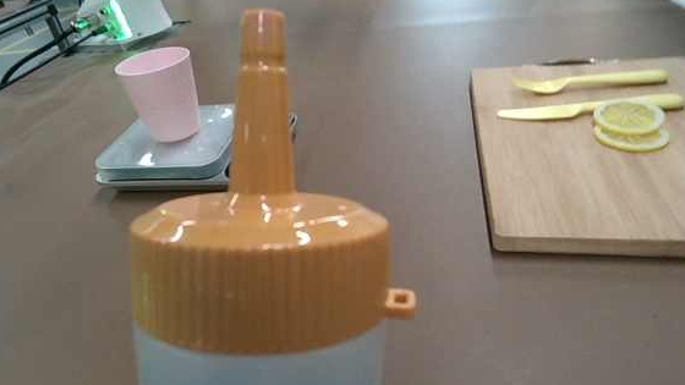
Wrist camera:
Width-wise, the pink cup at <158, 81> comes in at 6.4 cm.
Comparing the bottle at <264, 300> with the pink cup at <158, 81>, the object at greater depth is the pink cup.
At its longest, the pink cup at <158, 81> measures roughly 10.3 cm.
A string stretched from the pink cup at <158, 81> to the bottle at <264, 300> would measure 43.4 cm.
